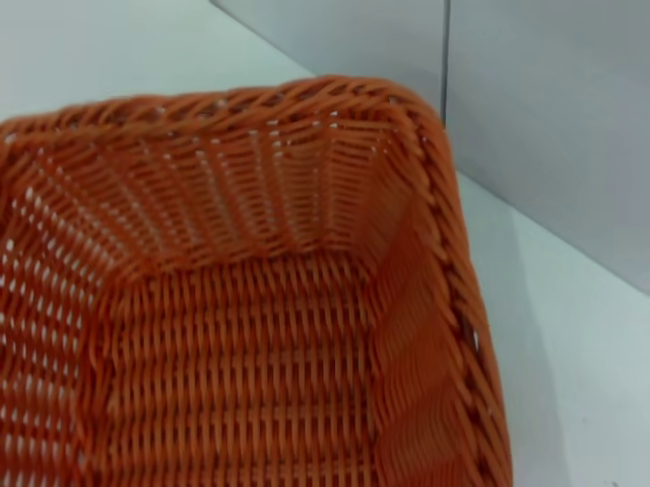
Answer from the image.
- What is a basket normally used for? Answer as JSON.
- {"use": "holding or carrying items"}
- Range to pixel (158, 283)? Answer in a sentence.
- Pixel (158, 283) sits about 33.3 cm away.
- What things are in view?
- An orange woven basket sits on a white surface next to pale upright panels.
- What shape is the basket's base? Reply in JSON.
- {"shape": "rectangular"}
